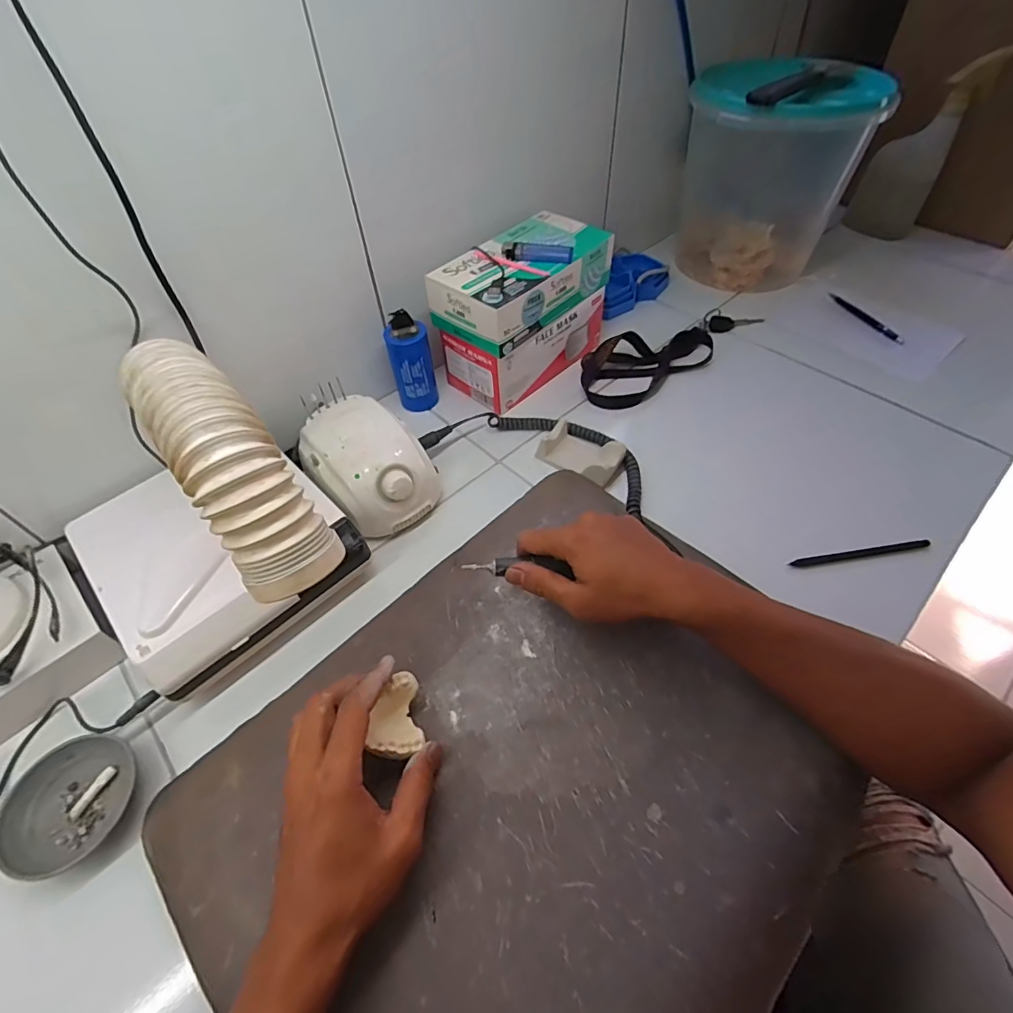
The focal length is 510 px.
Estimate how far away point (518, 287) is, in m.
0.569
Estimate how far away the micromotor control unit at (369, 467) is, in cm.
53.0
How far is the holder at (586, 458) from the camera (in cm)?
56.6
